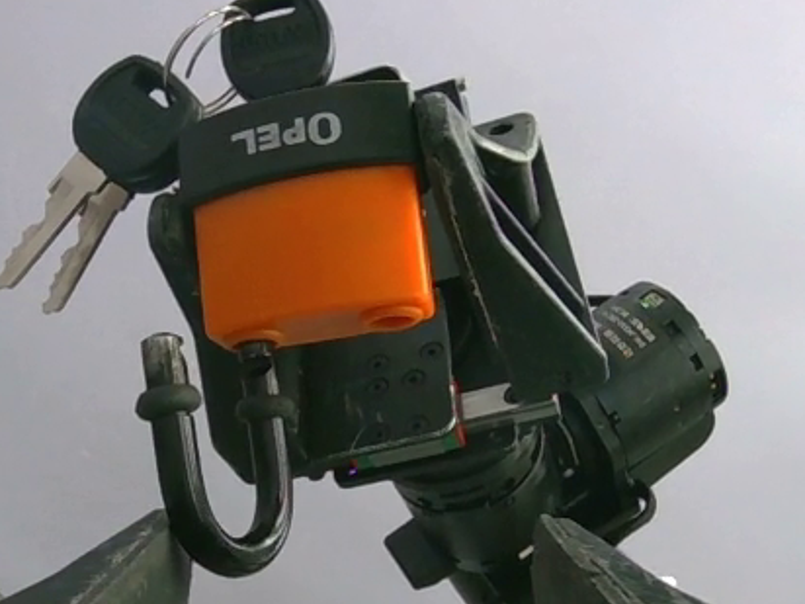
Width of the padlock greater than 3 centimetres? Write 1 for yes and 0 for no.
Answer:
1
I'd like the distance from the camera to the padlock. Measure in centimeters. No need to be exact. Number only.
Answer:
15
